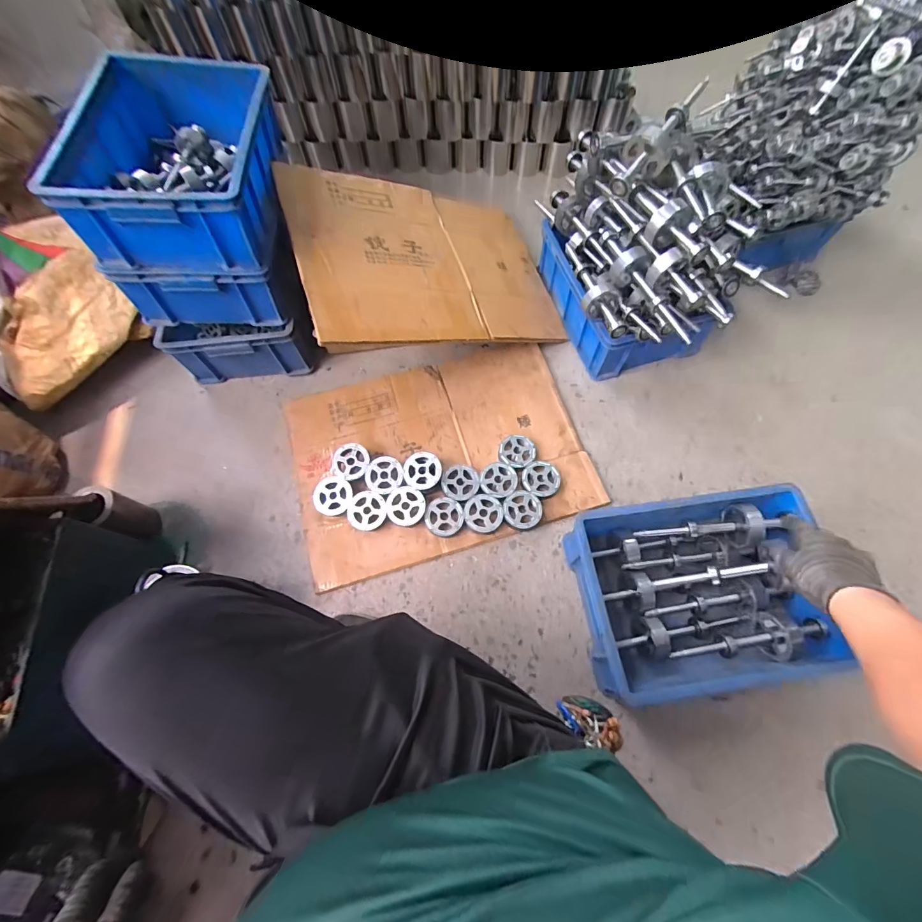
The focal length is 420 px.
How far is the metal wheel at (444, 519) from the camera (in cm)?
85.4
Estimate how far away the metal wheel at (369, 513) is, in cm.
85.7
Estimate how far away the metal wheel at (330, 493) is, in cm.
87.3
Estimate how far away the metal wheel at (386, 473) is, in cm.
86.9
